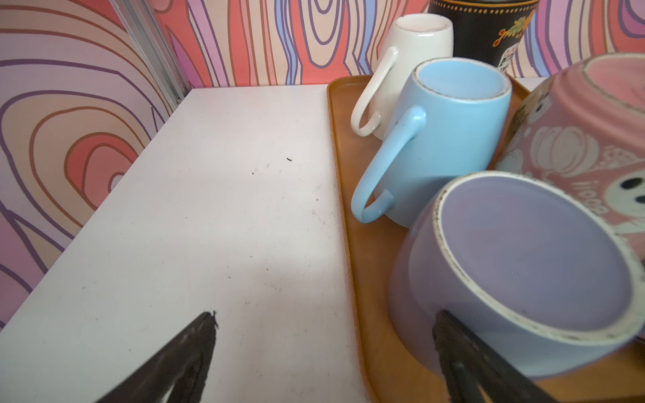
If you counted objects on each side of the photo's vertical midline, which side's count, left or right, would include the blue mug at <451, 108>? right
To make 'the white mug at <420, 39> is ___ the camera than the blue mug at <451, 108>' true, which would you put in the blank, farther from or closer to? farther from
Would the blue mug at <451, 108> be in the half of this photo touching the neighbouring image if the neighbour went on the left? no
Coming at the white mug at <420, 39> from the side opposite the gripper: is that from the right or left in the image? right
